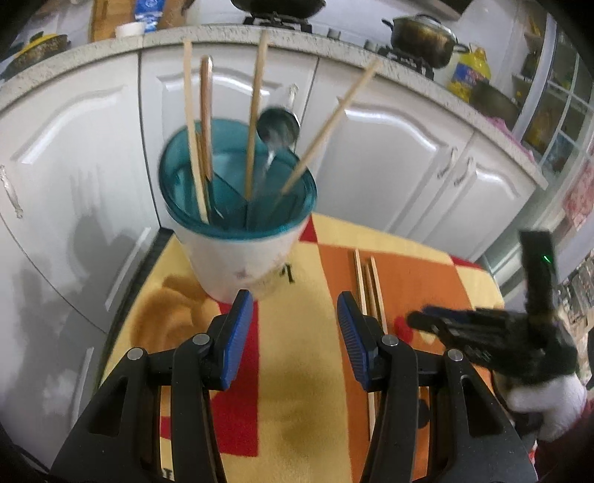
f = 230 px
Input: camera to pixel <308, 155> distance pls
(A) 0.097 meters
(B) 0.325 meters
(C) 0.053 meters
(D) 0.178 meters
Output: D
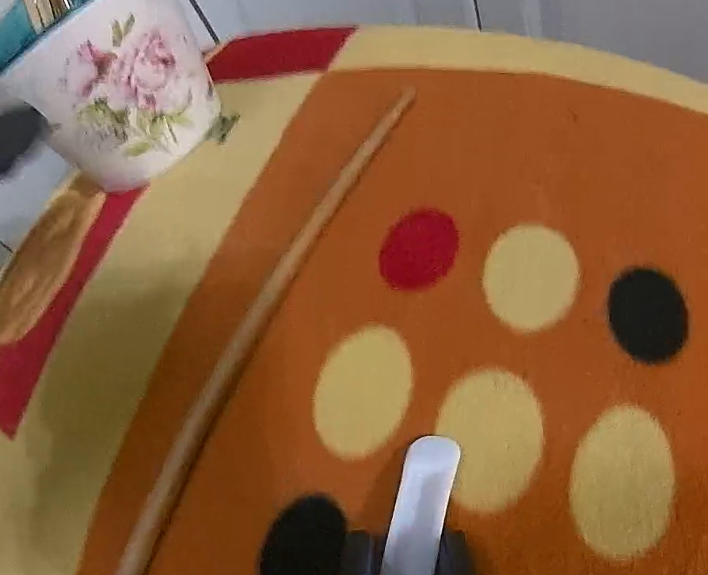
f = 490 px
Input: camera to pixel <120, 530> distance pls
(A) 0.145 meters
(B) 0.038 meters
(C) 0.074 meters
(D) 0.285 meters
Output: A
